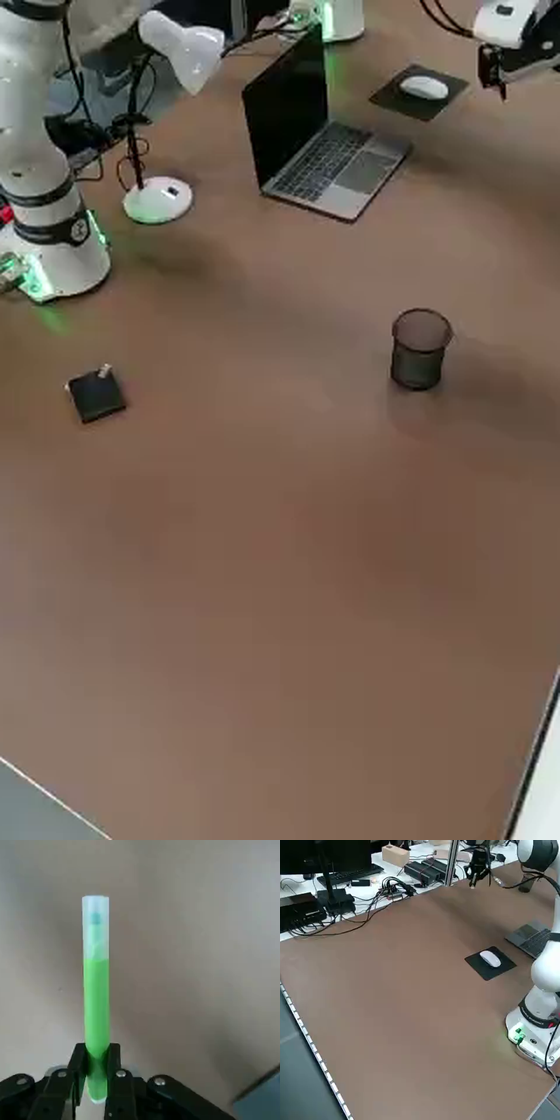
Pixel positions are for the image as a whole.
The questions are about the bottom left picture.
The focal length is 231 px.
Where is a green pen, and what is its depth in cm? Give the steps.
Position in the image: (96, 989)
Opposite edges: (95, 895), (96, 1102)
Size in the image = sqrt((96 - 95)^2 + (1102 - 895)^2) = 207 px
True size: about 12.4 cm
Depth = focal length * true size / size in the image = 231 * 12.4 / 207 = 13.8 cm
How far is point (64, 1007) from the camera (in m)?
0.36
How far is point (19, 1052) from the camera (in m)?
0.37
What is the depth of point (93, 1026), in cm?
13.8
